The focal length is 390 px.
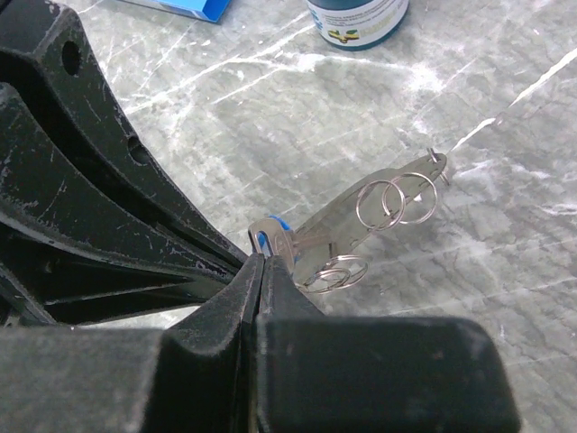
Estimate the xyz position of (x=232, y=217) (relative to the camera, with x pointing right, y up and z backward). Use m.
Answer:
(-0.039, -0.001, -0.271)

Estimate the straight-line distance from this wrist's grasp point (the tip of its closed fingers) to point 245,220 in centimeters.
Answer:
12.0

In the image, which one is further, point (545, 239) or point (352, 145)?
point (352, 145)

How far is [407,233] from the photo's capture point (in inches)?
9.01

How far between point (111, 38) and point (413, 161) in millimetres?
295

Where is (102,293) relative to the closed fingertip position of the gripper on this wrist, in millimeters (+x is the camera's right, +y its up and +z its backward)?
(-55, -8, 19)

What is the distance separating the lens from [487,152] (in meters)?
0.223

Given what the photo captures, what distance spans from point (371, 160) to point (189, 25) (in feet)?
0.650

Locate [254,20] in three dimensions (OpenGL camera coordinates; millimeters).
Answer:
(-26, 152, -300)

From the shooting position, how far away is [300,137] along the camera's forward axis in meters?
0.265

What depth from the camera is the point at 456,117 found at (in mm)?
233

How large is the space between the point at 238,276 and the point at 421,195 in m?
0.149

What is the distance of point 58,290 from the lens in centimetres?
12.4

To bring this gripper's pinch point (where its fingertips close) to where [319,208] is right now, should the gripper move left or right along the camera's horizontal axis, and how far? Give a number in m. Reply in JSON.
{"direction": "right", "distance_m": 0.028}

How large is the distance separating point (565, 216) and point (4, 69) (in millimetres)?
240

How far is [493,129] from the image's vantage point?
22.5 centimetres

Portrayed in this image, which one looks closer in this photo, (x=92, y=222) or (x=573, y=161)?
(x=92, y=222)

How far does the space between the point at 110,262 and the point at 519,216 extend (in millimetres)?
203

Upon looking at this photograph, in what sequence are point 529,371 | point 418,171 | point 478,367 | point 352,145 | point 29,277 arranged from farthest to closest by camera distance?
point 352,145, point 418,171, point 529,371, point 29,277, point 478,367

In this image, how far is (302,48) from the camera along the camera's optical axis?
0.919 feet

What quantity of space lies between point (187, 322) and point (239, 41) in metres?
0.268

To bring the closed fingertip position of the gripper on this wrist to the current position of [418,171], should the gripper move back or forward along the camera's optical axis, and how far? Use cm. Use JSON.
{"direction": "forward", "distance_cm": 8.1}

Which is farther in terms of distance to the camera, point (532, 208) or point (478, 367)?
point (532, 208)

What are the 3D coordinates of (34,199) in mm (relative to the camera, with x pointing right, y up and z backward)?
(-54, 4, -82)

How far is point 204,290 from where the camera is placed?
146 mm

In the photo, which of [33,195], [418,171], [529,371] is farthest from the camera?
[418,171]

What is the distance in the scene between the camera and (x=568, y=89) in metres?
0.216
